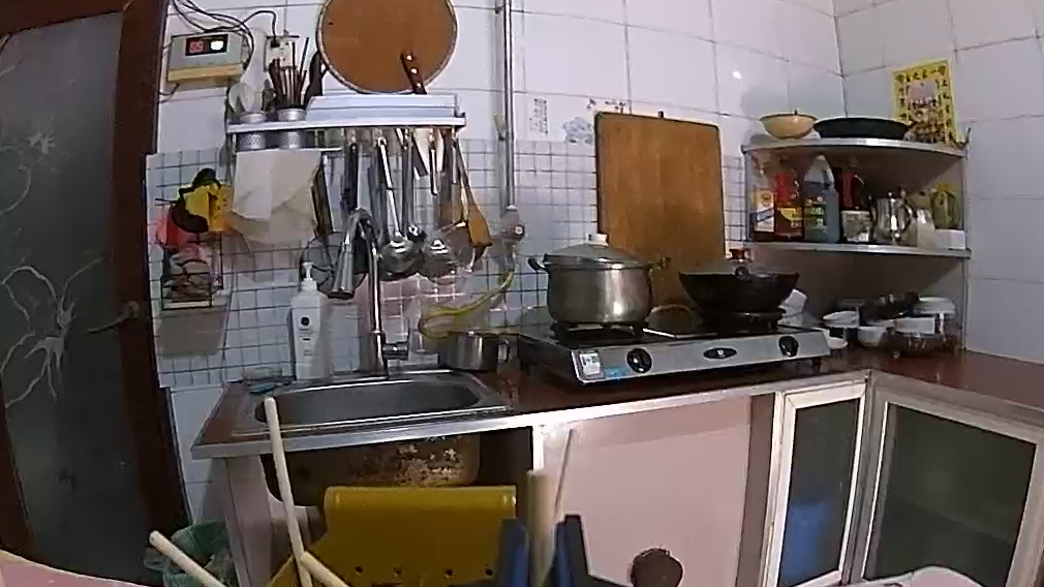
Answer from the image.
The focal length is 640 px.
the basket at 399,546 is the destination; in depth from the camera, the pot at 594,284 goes closer
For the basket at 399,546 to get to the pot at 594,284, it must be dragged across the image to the right.
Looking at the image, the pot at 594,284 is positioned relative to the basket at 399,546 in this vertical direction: up.
